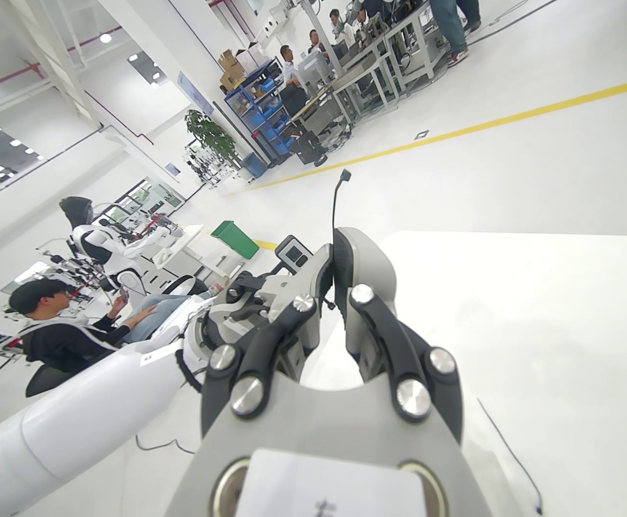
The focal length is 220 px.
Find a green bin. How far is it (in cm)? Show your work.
Pixel: (227, 232)
Opposite edges: (219, 226), (256, 251)
Size in pixels = √((256 − 219)² + (251 − 226)²) = 45 px
Real size ≈ 48.4 cm
Depth = focal length × real size / size in pixels = 220 × 48.4 / 45 = 236.6 cm
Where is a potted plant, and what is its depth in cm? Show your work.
Pixel: (201, 126)
Opposite edges: (204, 146), (220, 126)
Size in pixels = √((220 − 204)² + (146 − 126)²) = 26 px
Real size ≈ 56.1 cm
Depth = focal length × real size / size in pixels = 220 × 56.1 / 26 = 474.7 cm
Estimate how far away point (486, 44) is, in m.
2.86
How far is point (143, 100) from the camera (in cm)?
538.9
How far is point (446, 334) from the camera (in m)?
0.35
